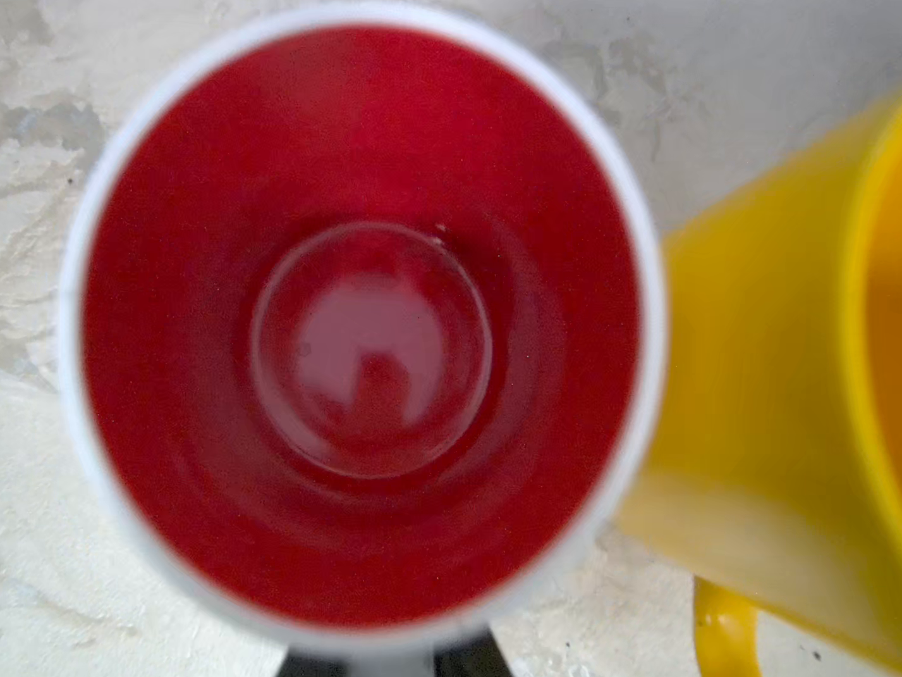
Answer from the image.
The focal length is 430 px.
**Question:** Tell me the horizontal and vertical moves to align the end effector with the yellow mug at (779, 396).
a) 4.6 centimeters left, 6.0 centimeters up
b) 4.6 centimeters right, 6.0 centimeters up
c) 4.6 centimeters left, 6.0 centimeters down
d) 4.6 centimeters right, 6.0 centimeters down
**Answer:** b

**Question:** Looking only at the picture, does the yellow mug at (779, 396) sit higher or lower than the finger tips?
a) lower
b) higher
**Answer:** b

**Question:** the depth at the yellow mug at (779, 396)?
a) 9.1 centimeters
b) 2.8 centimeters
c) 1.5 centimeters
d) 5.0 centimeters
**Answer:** d

